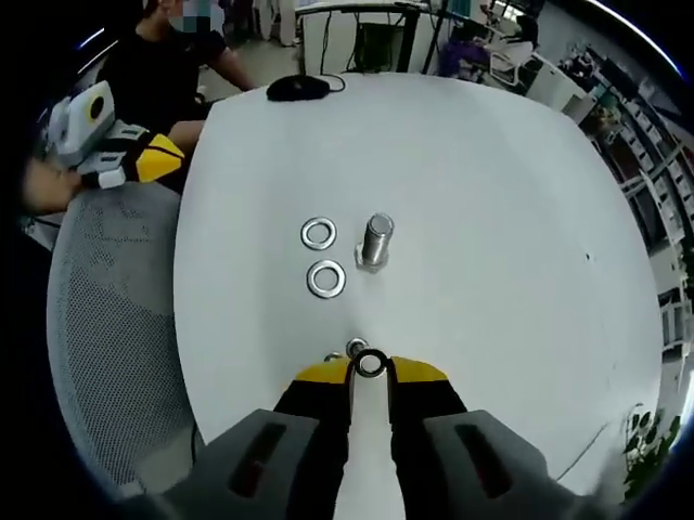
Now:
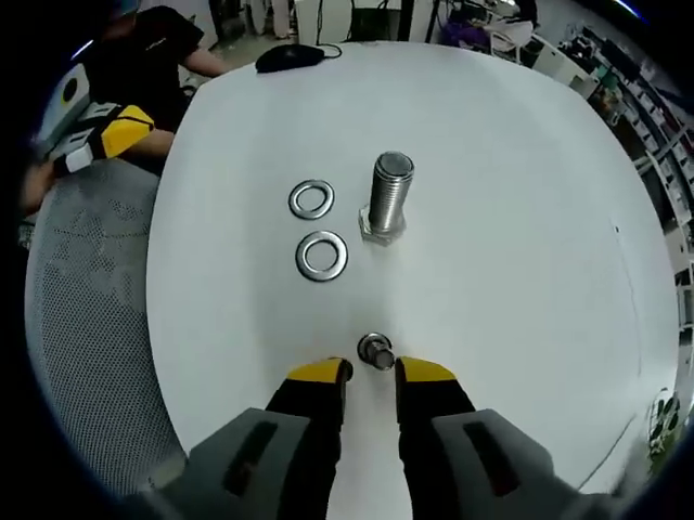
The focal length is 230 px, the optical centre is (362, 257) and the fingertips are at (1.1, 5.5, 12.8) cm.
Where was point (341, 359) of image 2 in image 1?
[349, 360]
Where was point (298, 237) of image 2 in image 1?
[308, 264]
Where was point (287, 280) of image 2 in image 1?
[296, 296]
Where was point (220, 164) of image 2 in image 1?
[238, 194]
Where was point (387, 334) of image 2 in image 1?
[370, 340]
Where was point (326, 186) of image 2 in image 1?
[330, 223]
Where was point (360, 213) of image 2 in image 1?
[356, 248]
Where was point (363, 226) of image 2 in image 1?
[358, 259]
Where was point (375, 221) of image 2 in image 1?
[367, 256]
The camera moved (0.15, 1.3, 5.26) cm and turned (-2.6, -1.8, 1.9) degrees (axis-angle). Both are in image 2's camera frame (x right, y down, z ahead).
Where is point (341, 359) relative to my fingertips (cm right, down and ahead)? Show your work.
In image 1: (349, 360)
Lens distortion: too large to triangulate
Estimated depth ≈ 10.4 cm
Right of the camera ≈ -1.0 cm
Down from the camera ≈ 5.0 cm
Offset = (right, down, depth) − fingertips = (-1.0, 5.0, 10.4) − (1.1, 5.5, 12.8) = (-2.1, -0.5, -2.4) cm
Between the fingers? maybe
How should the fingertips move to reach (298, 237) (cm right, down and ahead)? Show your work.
In image 1: (308, 264)
Lens distortion: small
Without the rotation = (308, 264) rotated by (2.6, 1.8, -1.9) degrees = (316, 255)
Disparity in x = 316 − 298 = 18 px
Pixels from centre = 316 − 362 = -46 px
Depth = (focal length × move right − pixels from centre × move ahead) ÷ disparity = (230 × 0.15 − (-46) × 5.26) ÷ 18 = (34.5 − (-241.96)) ÷ 18 = 276.46 ÷ 18 = 15.4 cm
Right of the camera ≈ -4.4 cm
Down from the camera ≈ -1.4 cm
Offset = (right, down, depth) − fingertips = (-4.4, -1.4, 15.4) − (1.1, 5.5, 12.8) = (-5.5, -6.9, 2.6) cm
Between the fingers? no
